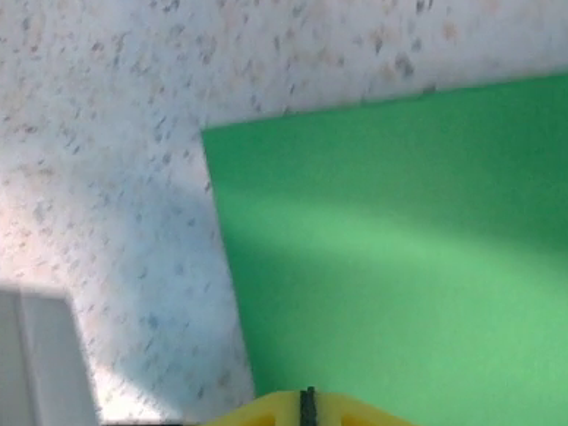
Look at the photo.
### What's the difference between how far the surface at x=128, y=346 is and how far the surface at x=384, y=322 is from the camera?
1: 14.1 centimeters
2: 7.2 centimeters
2: 7.2 centimeters

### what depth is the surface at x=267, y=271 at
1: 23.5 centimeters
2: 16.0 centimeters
2: 16.0 centimeters

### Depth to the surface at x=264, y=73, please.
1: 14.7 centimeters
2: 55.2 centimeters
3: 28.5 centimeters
1: 14.7 centimeters

